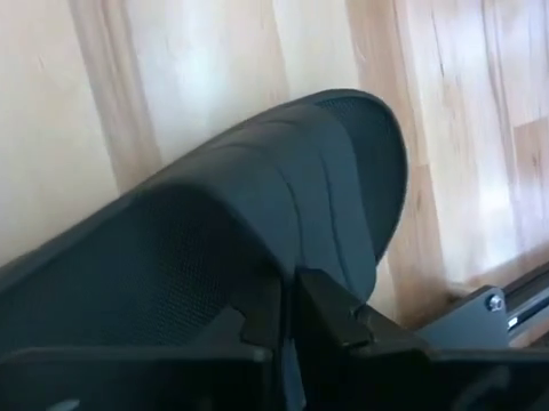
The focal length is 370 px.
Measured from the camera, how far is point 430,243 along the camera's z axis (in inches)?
9.22

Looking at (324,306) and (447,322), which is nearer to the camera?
(324,306)

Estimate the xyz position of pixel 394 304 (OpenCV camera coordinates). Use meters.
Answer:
(0.069, 0.058, 0.221)

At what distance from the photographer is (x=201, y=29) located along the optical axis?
158 mm

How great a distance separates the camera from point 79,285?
12.8 centimetres

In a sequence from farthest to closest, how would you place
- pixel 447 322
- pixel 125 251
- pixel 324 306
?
1. pixel 447 322
2. pixel 125 251
3. pixel 324 306

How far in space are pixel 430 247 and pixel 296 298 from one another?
17.1 centimetres

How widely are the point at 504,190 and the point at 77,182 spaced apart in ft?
0.89

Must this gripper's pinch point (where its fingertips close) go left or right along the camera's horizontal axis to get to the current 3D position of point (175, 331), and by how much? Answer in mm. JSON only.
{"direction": "left", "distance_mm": 40}

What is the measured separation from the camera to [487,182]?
259mm

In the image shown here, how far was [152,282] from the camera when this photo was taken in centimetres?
13.4

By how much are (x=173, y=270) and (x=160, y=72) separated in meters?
0.08

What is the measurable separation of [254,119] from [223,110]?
0.01 meters

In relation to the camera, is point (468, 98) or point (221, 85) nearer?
point (221, 85)

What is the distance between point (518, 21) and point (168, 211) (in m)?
0.28

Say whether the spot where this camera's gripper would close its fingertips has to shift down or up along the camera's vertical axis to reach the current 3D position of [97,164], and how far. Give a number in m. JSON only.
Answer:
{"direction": "up", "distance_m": 0.035}

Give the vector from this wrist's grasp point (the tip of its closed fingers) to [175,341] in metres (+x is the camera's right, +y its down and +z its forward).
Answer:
(-0.040, 0.032, 0.026)

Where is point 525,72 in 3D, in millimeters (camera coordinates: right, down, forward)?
(177, -94, 275)

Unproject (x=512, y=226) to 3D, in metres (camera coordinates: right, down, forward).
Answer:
(0.169, 0.015, 0.276)

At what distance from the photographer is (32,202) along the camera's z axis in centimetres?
12.9

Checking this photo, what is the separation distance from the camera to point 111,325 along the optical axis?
5.20 inches

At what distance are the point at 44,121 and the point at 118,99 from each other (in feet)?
0.09

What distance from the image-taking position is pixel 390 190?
0.588ft

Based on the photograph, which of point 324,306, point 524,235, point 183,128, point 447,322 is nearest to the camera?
point 324,306

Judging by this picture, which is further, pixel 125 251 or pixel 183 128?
pixel 183 128

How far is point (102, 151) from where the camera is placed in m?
0.14

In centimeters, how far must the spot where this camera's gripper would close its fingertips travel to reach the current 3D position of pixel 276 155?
3.9
